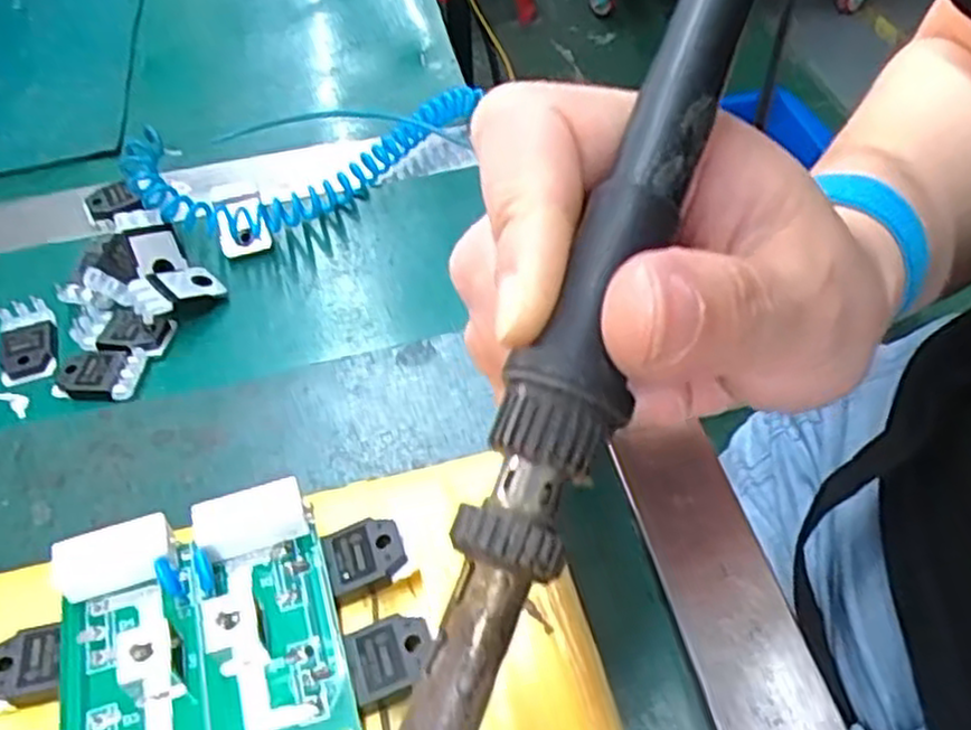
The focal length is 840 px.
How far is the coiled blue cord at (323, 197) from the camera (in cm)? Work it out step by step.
Edges: (121, 164), (471, 117)
Physical size: about 12.4 cm
Size in pixels = sqrt((471 - 121)^2 + (164 - 117)^2) = 353 px
Depth = focal length * physical size / size in pixels = 840 * 12.4 / 353 = 29.5 cm
